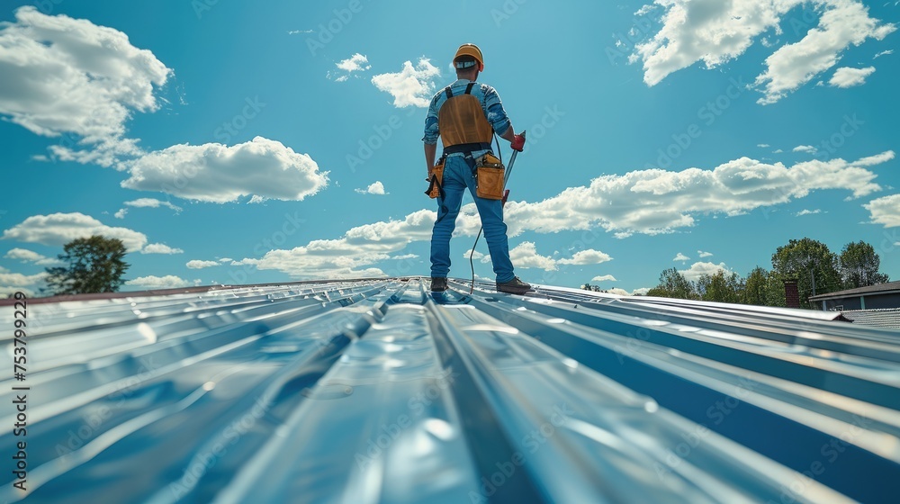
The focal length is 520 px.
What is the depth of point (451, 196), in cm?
383.4
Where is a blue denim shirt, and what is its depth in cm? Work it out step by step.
Position in the image: (486, 104)
Edge pixels: (425, 117), (502, 103)
Size in pixels = sqrt((502 - 425)^2 + (117 - 103)^2) = 78 px
Physical size: about 56.8 cm
Depth = focal length * physical size / size in pixels = 520 * 56.8 / 78 = 378.7 cm
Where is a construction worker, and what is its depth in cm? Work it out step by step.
Position in the image: (460, 154)
Edge pixels: (462, 46), (499, 291)
Size in pixels = sqrt((499 - 462)^2 + (291 - 46)^2) = 248 px
Physical size: about 180.6 cm
Depth = focal length * physical size / size in pixels = 520 * 180.6 / 248 = 378.7 cm
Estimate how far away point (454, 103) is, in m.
3.793
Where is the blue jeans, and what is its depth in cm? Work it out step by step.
Position in the image: (448, 221)
Edge pixels: (446, 159), (497, 281)
Size in pixels = sqrt((497 - 446)^2 + (281 - 159)^2) = 132 px
Physical size: about 96.0 cm
Depth = focal length * physical size / size in pixels = 520 * 96.0 / 132 = 378.2 cm
